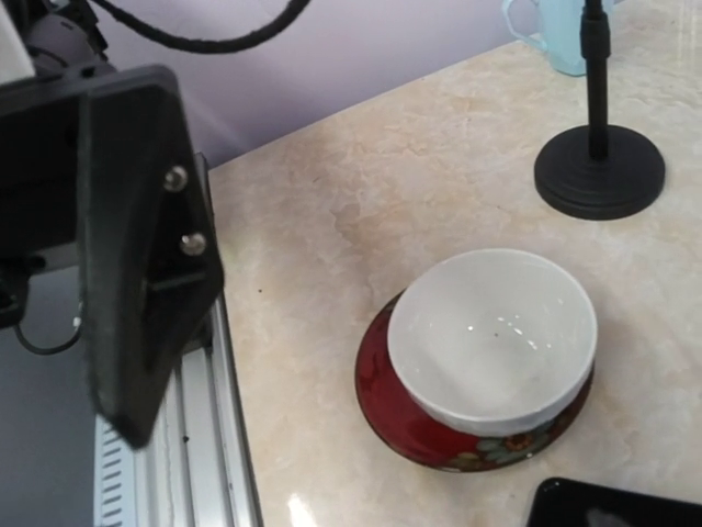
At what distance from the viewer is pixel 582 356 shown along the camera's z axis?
0.29 metres

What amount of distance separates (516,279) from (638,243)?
0.440ft

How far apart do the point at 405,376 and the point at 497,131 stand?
1.063 ft

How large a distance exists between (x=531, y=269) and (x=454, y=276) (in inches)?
1.88

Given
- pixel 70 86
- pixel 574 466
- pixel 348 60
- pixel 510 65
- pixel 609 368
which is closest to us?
pixel 70 86

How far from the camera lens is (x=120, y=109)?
0.12 m

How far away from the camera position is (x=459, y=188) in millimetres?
502

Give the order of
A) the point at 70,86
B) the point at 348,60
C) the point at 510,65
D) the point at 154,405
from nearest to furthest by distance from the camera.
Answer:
the point at 154,405 → the point at 70,86 → the point at 510,65 → the point at 348,60

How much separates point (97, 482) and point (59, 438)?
0.07 meters

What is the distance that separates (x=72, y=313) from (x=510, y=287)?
44.7cm

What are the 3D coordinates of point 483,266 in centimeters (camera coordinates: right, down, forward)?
(8.6, 0.1, 34.5)

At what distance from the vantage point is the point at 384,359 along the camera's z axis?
1.233ft

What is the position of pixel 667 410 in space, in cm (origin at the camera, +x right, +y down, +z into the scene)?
(19.8, 9.0, 31.0)

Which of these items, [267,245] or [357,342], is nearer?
[357,342]

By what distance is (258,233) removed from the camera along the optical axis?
1.798 feet

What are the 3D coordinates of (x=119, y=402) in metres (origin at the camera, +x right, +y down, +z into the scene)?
(-0.038, 0.023, 0.088)

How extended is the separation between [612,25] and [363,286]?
1.518 feet

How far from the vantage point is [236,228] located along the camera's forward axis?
0.57 m

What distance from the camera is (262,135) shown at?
0.71 m

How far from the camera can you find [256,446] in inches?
15.22

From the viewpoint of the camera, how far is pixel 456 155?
1.753ft

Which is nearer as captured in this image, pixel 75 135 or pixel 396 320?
pixel 75 135

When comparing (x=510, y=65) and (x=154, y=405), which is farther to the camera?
(x=510, y=65)
